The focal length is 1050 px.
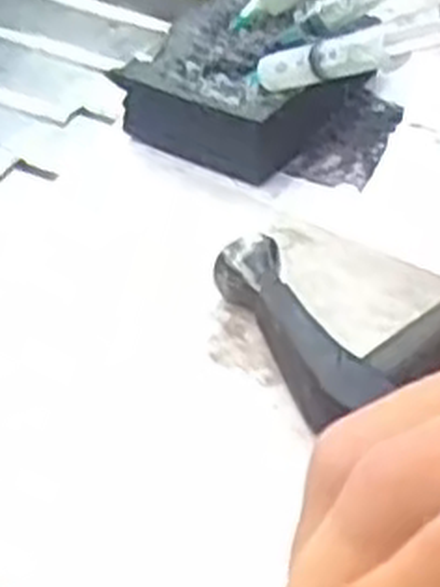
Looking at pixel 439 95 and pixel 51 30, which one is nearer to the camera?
pixel 439 95

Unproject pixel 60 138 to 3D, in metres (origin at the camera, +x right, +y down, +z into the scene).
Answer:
(-0.090, -0.088, 0.613)

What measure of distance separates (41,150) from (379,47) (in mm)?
240

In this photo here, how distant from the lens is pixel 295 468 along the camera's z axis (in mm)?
377

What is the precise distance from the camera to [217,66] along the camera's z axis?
0.51 metres

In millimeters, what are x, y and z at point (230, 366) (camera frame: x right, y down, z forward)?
(4, 28, 400)

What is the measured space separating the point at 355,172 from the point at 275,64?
0.211 feet

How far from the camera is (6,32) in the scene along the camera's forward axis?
0.71 metres

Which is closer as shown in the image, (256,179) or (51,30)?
(256,179)

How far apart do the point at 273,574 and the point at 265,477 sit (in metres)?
0.03

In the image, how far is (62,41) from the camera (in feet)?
2.29

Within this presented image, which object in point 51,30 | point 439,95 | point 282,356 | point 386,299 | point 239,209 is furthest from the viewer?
point 51,30

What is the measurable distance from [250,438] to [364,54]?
6.50 inches

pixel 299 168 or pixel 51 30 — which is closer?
pixel 299 168

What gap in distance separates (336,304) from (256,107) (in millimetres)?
110

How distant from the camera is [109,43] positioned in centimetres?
70.0

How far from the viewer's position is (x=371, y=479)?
0.15 metres

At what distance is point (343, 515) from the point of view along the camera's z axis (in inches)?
6.03

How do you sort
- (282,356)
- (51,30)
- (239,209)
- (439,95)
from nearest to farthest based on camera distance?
(282,356), (239,209), (439,95), (51,30)

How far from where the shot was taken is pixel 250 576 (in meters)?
0.37

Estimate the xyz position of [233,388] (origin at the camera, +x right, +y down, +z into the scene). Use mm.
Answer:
(5, 36, 396)

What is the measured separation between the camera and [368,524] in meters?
0.15

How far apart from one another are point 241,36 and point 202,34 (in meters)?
0.02
